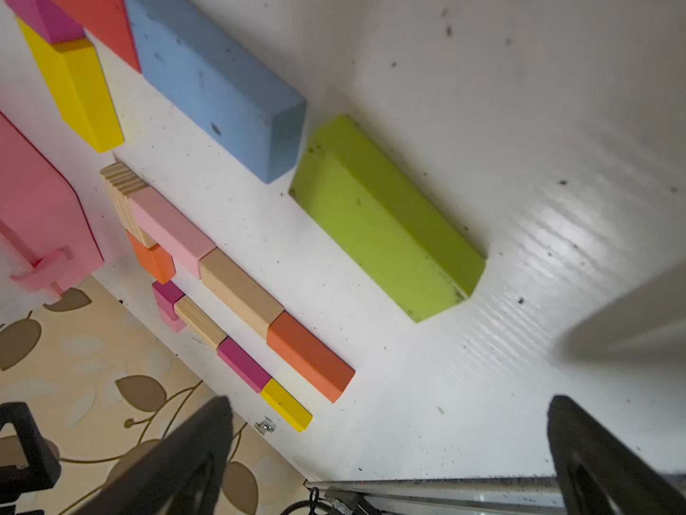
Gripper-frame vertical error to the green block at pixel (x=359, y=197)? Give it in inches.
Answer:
up: 2.2 inches
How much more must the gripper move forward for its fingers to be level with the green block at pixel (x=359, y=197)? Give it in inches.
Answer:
0.9 inches
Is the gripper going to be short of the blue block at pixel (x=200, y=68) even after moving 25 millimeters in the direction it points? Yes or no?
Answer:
yes
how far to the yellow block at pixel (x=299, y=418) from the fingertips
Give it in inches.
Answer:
9.8 inches
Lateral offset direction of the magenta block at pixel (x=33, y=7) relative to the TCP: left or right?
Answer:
left
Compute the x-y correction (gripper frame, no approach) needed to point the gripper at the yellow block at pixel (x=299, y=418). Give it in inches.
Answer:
left: 3.3 inches; down: 7.6 inches
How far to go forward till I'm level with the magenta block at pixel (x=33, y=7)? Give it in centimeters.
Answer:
9.5 centimeters
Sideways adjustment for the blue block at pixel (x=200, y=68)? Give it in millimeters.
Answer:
left: 57 millimeters
